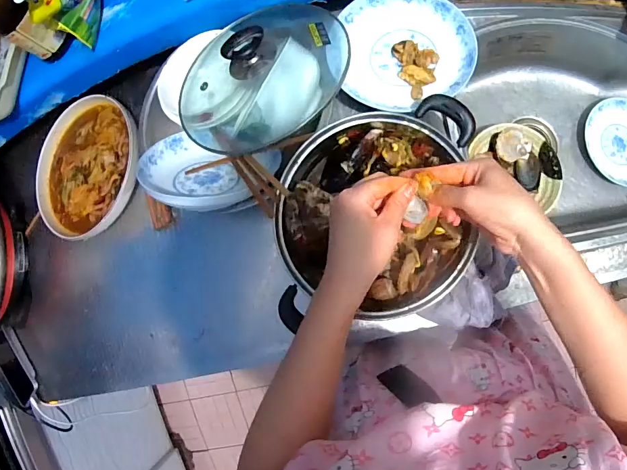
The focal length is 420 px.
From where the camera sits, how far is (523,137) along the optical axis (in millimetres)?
666

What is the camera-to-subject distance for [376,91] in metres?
0.515

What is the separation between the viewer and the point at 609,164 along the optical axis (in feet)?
2.197

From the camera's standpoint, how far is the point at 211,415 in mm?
1436

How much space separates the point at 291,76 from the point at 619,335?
43.6 cm

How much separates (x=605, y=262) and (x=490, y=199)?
0.362 m

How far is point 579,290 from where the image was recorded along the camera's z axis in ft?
0.922

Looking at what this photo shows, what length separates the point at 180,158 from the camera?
57.1 centimetres

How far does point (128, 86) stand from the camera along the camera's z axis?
662mm

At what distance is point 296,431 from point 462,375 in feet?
0.583

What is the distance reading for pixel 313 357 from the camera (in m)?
0.348

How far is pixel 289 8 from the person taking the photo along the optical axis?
0.509 metres

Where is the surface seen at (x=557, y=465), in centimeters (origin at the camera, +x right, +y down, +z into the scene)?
(15.8, 15.7, 21.2)

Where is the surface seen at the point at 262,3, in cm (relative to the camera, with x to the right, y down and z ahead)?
(-9.0, -30.8, 49.6)

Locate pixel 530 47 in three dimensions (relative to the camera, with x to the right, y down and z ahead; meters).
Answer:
(0.373, -0.368, 0.640)

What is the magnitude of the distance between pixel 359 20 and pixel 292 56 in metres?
0.133
